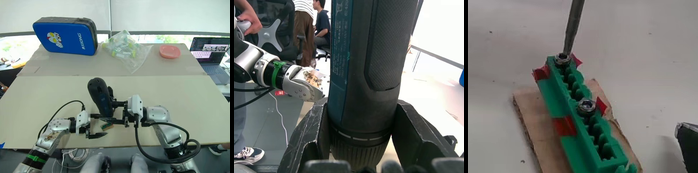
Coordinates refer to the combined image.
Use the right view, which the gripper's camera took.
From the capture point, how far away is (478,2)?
0.528 ft

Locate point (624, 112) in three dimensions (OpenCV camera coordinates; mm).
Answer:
(14, 9, 119)

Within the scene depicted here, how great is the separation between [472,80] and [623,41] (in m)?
0.064

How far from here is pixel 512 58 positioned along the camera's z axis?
13.4 cm

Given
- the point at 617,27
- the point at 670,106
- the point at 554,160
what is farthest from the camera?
the point at 617,27

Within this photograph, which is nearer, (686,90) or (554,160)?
(554,160)

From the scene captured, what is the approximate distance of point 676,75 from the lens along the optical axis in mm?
136

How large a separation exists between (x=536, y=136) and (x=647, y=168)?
0.034 m

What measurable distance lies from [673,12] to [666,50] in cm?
3.1

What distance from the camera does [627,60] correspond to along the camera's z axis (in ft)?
0.459

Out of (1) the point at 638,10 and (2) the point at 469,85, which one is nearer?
(2) the point at 469,85

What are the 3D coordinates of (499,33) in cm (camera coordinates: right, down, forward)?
(-3.5, -2.3, 14.5)

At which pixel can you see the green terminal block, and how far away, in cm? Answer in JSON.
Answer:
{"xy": [586, 128], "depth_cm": 9.2}

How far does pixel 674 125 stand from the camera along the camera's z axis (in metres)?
0.117

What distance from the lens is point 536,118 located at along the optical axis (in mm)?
109

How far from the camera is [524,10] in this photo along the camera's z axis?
15.9 centimetres

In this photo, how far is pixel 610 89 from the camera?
4.97 inches

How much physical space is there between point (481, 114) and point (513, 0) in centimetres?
7.3
